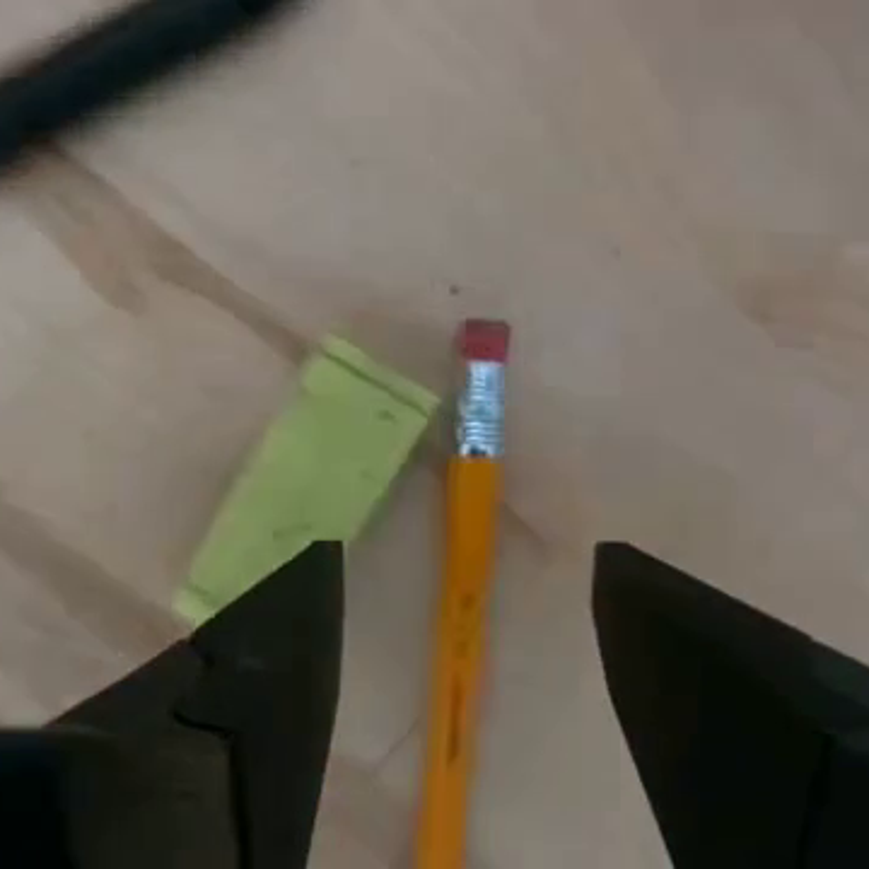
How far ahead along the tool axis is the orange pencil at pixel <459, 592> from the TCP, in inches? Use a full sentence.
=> The orange pencil at pixel <459, 592> lies ahead of the gripper tips, along the gripper axis, by 0.4in.
